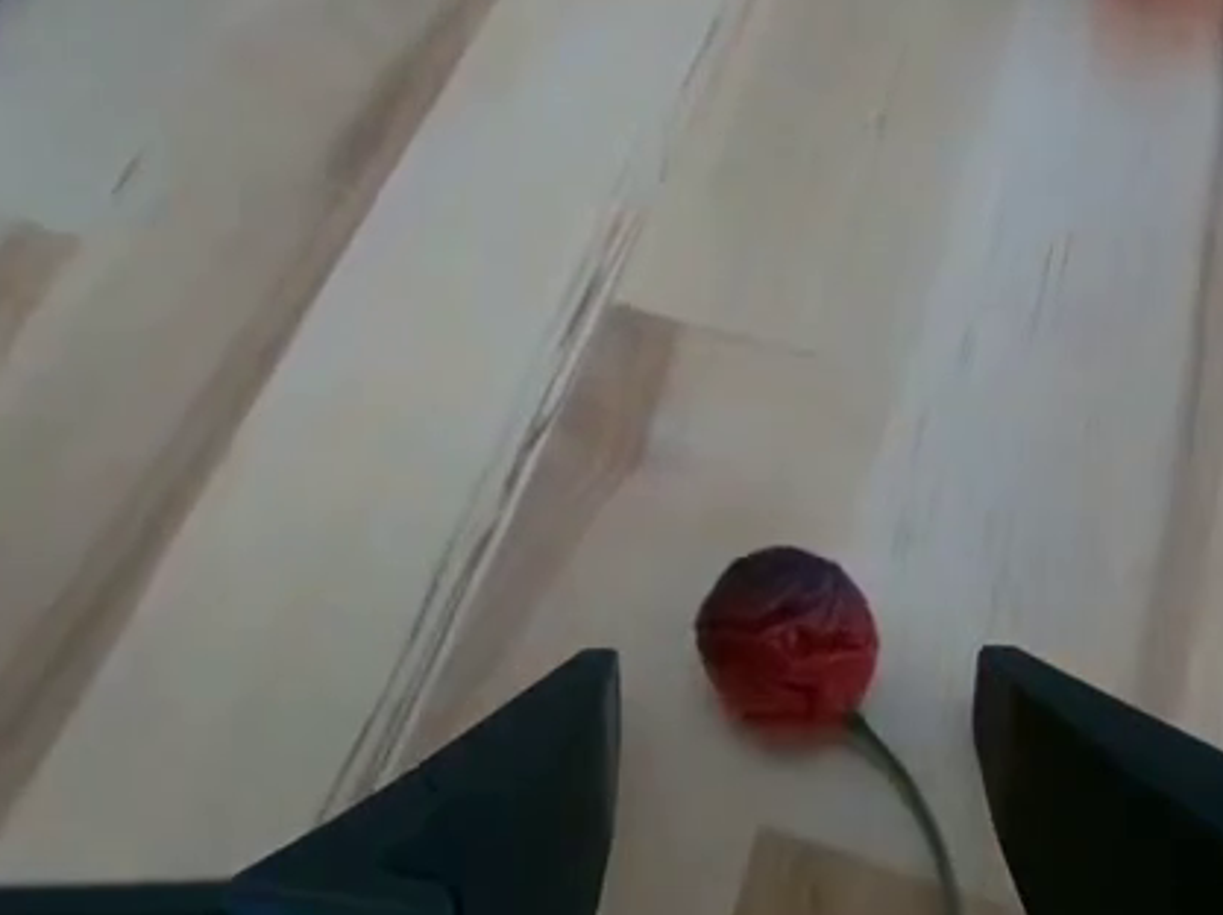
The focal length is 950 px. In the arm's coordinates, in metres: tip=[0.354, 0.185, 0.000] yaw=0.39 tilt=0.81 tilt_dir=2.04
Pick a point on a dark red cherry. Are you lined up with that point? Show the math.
Dark red cherry: at (787, 631)
Going straight down, the gripper lands at: (808, 685)
Offset right in the picture ≈ -0.003 m
Offset up in the picture ≈ 0.003 m
Picture right, in the arm's axes = (cos(yaw), sin(yaw)) = (cos(0.39), sin(0.39)) = (0.925, 0.380)
Picture up, in the arm's axes = (-sin(yaw), cos(yaw)) = (-0.380, 0.925)
Move = offset right × picture right + offset up × picture up = -0.003 × (0.925, 0.380) + 0.003 × (-0.380, 0.925) = (-0.004, 0.002) m
Target = tip + move = (0.354, 0.185) + (-0.004, 0.002) = (0.350, 0.187) m
Length of the move = √((-0.004)² + 0.002²) = 0.004 m
Lined up (within 0.02 m)? 0.004 < 0.02, so yes
